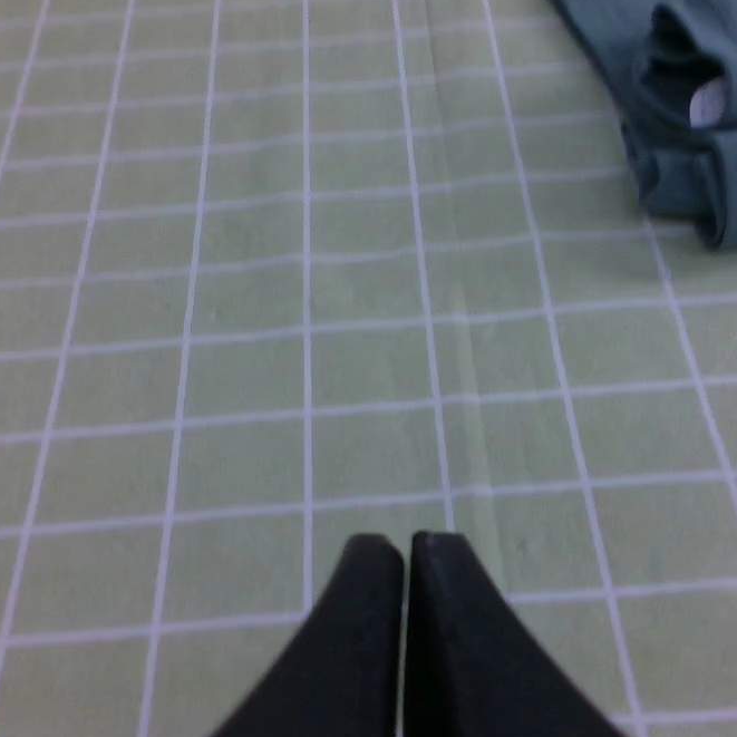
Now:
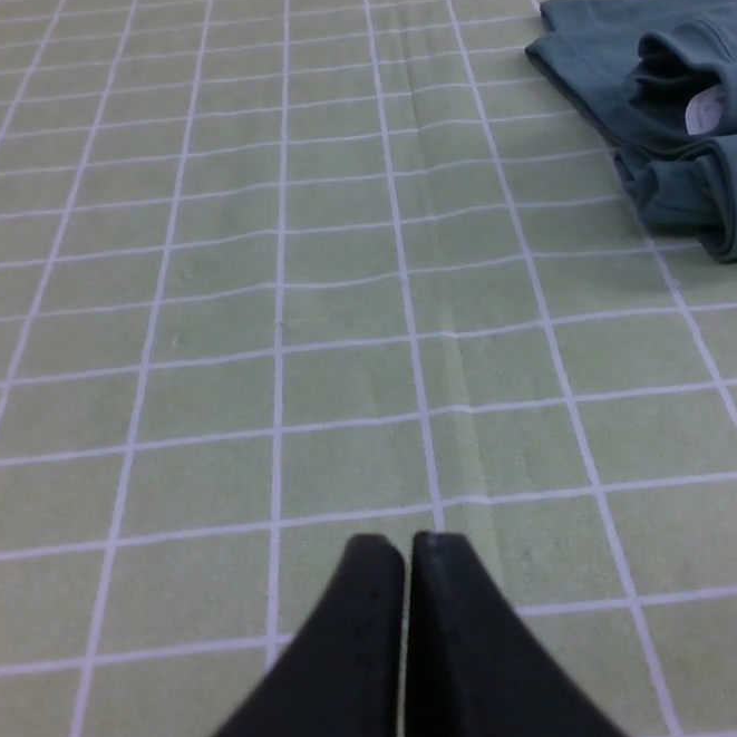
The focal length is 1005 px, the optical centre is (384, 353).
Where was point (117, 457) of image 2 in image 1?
[168, 432]
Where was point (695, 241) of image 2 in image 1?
[689, 227]
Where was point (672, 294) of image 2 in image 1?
[664, 285]
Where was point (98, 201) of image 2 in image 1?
[130, 149]
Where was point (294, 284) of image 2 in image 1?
[320, 256]
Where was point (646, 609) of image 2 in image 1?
[619, 600]
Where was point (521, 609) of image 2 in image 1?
[516, 600]
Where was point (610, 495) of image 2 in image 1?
[596, 490]
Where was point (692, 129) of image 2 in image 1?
[695, 120]
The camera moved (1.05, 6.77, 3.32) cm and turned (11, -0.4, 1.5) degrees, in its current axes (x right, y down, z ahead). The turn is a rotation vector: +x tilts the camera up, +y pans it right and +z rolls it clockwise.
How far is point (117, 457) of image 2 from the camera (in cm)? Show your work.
Same point in image 1: (168, 432)
Lens distortion: small
Without the rotation = (168, 432) rotated by (-11, 0.4, -1.5) degrees = (173, 637)
Parallax in y = 637 − 457 = 180 px
Pixels from centre = 637 − 353 = 284 px
Depth = (focal length × move down − pixels from centre × move ahead) ÷ parallax = (1005 × 6.77 − 284 × 3.32) ÷ 180 = (6803.85 − 942.88) ÷ 180 = 5860.97 ÷ 180 = 32.6 cm
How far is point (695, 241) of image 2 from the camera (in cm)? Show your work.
Same point in image 1: (689, 227)
Lens distortion: small
Without the rotation = (689, 227) rotated by (-11, 0.4, -1.5) degrees = (694, 413)
Parallax in y = 413 − 241 = 172 px
Pixels from centre = 413 − 353 = 60 px
Depth = (focal length × move down − pixels from centre × move ahead) ÷ parallax = (1005 × 6.77 − 60 × 3.32) ÷ 172 = (6803.85 − 199.2) ÷ 172 = 6604.65 ÷ 172 = 38.4 cm
